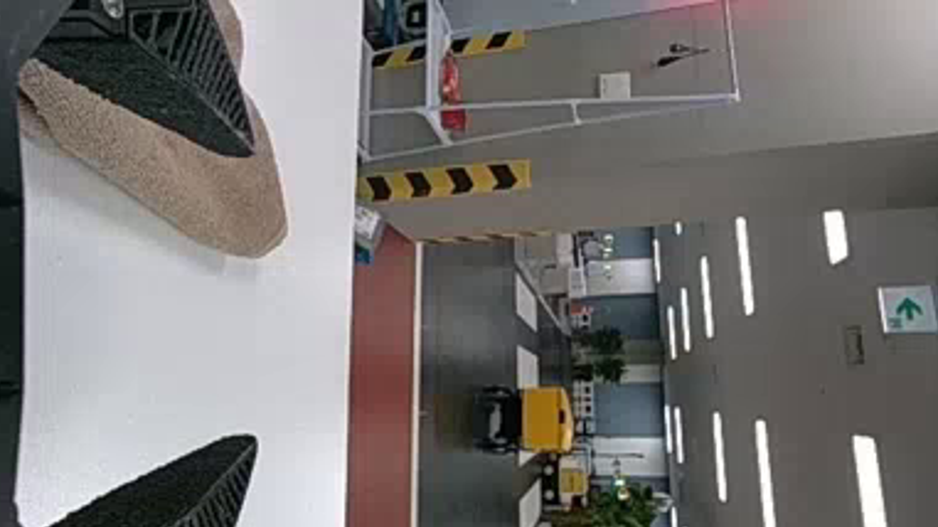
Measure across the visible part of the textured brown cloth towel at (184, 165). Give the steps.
Physical span ≈ 15.1 cm
Edges: (34, 139), (279, 182)
Apparent span = √((279 - 34)² + (182 - 139)²) = 249 px
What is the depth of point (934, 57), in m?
1.908
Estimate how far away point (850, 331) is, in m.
3.550
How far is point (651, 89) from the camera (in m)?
2.162
